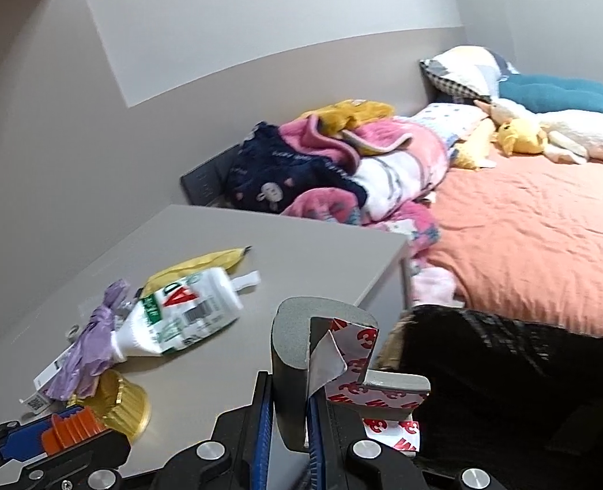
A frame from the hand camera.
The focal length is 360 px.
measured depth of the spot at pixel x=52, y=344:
15.4 inches
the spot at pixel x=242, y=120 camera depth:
31.4 inches
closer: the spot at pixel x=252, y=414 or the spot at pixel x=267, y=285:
the spot at pixel x=252, y=414
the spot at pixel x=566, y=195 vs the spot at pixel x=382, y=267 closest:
the spot at pixel x=382, y=267
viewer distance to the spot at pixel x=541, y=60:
74.6 inches
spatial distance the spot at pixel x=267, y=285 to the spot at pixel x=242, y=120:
21.9 inches
